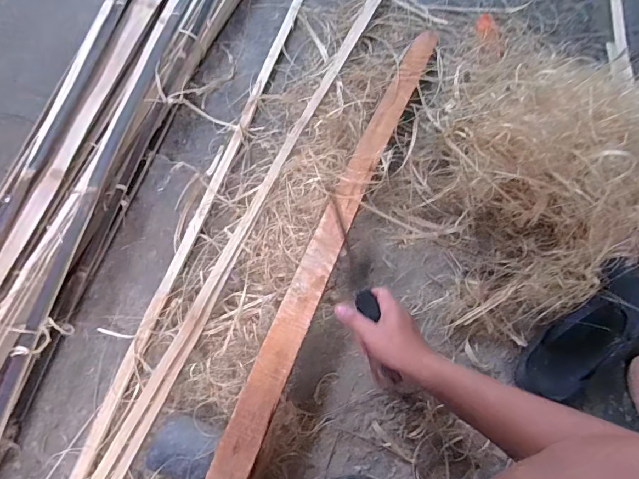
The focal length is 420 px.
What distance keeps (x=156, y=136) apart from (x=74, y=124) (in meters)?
0.13

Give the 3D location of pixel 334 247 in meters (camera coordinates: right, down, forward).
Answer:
(0.025, 0.014, 0.654)

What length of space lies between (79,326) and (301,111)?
0.54m

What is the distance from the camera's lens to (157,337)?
62.5 centimetres

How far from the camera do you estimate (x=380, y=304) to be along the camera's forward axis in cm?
56.0

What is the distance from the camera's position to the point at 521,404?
40.5 cm

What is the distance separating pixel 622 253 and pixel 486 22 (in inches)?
24.15

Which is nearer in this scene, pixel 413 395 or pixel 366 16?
pixel 413 395

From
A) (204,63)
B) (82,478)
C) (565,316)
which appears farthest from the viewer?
(204,63)

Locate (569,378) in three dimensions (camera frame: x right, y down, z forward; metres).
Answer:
(0.378, 0.210, 0.616)

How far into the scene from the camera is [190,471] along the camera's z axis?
510 millimetres

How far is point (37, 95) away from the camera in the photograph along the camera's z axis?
82.3 centimetres

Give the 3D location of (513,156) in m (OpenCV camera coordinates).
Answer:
(0.307, -0.131, 0.664)

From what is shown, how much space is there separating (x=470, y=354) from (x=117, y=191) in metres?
0.63

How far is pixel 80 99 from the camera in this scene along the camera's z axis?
2.509ft

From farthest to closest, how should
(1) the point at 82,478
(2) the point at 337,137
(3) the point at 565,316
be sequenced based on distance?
(2) the point at 337,137
(3) the point at 565,316
(1) the point at 82,478

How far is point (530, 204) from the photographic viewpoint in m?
0.69

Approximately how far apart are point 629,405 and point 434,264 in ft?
1.18

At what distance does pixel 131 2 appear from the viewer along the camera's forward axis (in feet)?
2.90

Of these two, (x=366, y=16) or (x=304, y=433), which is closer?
(x=304, y=433)

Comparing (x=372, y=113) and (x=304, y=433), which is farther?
(x=372, y=113)

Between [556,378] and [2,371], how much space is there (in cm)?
77.8

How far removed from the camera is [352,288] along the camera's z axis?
0.69m
